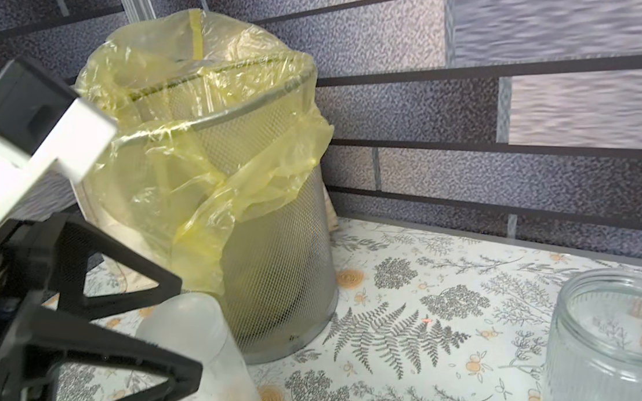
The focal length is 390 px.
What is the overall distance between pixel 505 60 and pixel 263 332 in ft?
1.358

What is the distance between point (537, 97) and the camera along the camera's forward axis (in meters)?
0.486

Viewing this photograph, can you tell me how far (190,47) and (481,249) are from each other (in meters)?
0.444

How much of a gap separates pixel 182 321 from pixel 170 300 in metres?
0.027

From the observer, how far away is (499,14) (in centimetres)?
47.1

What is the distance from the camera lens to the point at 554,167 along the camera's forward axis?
0.508 metres

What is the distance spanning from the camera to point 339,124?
64.8 cm

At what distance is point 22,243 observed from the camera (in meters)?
0.187

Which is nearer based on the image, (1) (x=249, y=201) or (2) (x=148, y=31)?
(1) (x=249, y=201)

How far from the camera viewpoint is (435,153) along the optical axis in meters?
0.583

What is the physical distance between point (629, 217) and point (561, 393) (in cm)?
30.9

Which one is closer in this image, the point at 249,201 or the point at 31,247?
the point at 31,247

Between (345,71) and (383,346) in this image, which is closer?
(383,346)

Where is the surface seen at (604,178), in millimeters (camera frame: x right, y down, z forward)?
(339, -23, 484)

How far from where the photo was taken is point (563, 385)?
0.274m

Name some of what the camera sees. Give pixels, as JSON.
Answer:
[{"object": "grey mesh bin", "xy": [226, 174]}]

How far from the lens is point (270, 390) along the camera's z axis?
399 mm

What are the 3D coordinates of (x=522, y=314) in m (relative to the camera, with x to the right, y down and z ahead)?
(0.219, 0.118, 0.427)
